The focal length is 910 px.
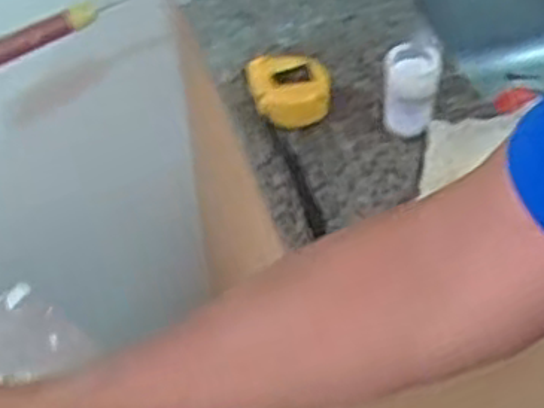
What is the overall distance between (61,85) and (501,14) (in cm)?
54.0

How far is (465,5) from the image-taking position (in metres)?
1.000

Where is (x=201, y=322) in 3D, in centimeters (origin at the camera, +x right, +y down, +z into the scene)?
(-3.9, 6.5, 50.4)

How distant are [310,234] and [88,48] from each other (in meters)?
0.531

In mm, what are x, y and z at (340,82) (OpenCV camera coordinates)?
(58, -104, 774)

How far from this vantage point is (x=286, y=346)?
466 mm

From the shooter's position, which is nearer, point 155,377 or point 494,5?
point 155,377

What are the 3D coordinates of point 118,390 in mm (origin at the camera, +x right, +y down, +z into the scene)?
(-89, 109, 529)

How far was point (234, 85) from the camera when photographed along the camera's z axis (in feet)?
2.543

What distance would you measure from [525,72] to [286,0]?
0.366m

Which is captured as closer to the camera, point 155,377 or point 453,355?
point 453,355

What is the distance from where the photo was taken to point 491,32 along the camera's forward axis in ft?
3.407

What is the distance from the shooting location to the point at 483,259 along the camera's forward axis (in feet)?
1.311

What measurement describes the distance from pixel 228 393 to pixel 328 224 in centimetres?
21.4

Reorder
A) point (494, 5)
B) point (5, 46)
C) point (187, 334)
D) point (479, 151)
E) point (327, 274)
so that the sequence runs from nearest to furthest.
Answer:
point (327, 274), point (187, 334), point (479, 151), point (5, 46), point (494, 5)

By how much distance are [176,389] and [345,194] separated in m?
0.237

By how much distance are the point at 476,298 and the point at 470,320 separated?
0.043 feet

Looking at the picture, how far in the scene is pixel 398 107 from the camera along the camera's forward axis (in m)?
0.706

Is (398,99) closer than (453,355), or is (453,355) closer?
(453,355)

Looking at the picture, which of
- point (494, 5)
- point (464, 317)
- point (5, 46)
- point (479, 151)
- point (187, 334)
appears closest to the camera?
point (464, 317)

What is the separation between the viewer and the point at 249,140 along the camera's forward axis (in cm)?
72.7

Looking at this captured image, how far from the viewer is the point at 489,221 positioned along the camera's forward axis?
0.398m

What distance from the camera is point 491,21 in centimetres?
103.0
